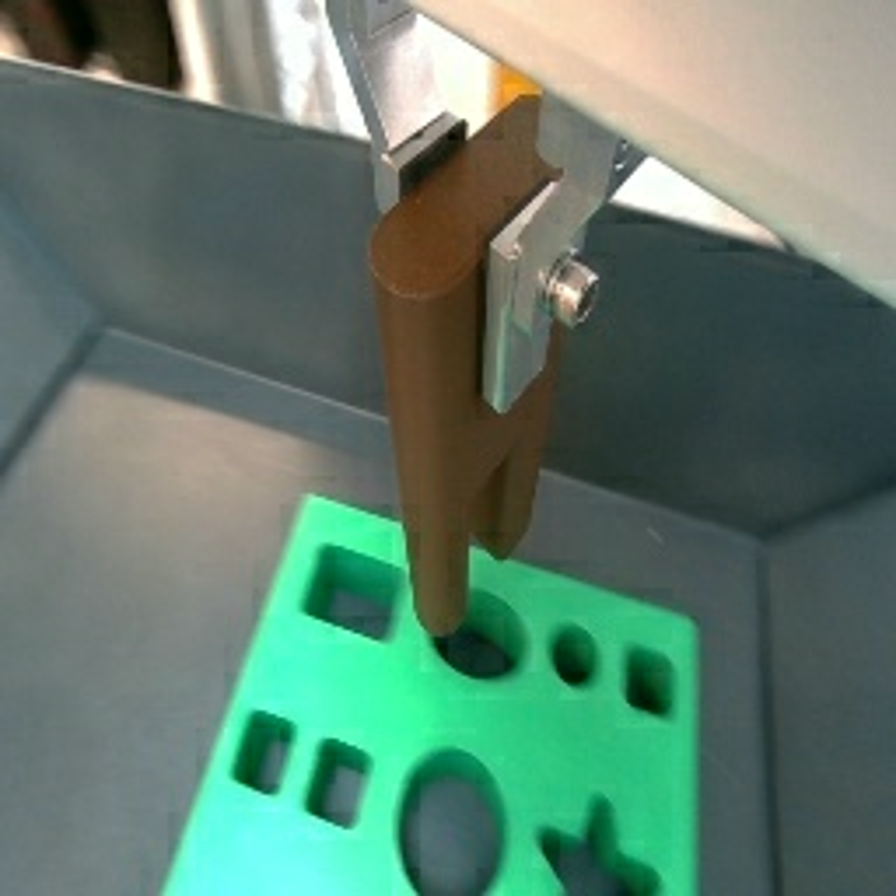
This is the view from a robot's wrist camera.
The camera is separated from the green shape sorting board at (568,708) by 28 centimetres.
